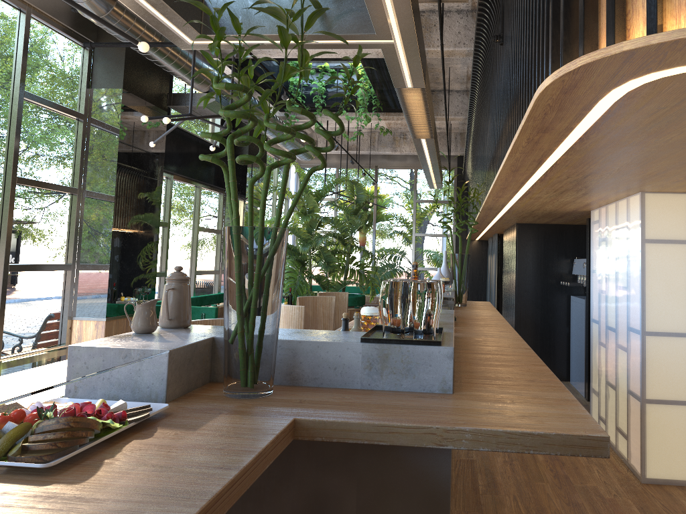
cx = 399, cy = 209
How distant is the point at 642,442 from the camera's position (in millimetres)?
4124

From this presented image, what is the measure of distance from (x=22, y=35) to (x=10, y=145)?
1048mm

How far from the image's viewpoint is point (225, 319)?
1.82 meters

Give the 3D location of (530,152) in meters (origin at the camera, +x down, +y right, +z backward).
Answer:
(-0.28, 0.64, -2.92)

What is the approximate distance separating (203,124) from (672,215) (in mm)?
7438

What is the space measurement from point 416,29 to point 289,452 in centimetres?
154

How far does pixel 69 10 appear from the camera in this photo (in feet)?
20.1

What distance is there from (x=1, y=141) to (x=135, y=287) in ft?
7.26

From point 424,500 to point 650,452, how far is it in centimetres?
284

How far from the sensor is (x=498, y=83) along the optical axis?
426 centimetres

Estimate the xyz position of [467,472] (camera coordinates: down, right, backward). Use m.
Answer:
(1.86, 0.48, -4.22)

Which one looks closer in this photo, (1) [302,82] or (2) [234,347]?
(2) [234,347]

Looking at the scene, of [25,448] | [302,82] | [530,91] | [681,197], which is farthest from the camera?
[302,82]

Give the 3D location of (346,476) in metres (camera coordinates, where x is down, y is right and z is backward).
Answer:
(0.88, -0.18, -1.96)

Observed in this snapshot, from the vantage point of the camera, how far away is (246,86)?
198 cm

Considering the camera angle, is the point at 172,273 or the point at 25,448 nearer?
the point at 25,448

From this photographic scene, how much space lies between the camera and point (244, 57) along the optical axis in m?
1.92

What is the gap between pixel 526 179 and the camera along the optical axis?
3.81 metres

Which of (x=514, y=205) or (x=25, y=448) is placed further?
(x=514, y=205)

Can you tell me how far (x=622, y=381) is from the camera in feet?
15.2

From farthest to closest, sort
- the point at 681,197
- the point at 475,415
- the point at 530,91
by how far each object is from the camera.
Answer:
the point at 681,197
the point at 530,91
the point at 475,415

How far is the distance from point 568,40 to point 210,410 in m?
1.49

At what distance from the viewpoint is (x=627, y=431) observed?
4463mm
